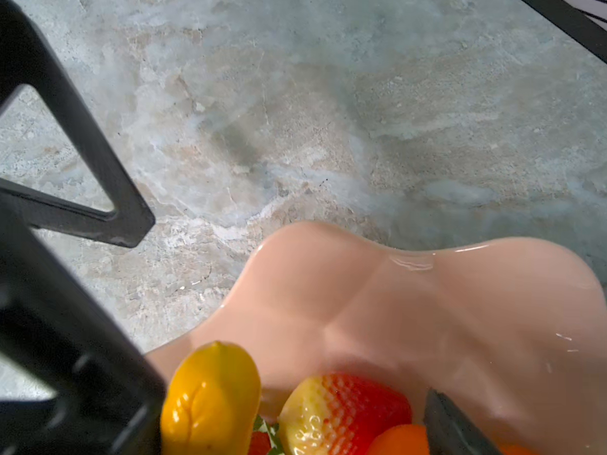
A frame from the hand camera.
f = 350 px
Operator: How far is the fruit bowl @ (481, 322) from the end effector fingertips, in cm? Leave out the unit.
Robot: 9.6
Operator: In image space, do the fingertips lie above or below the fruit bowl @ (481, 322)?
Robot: below
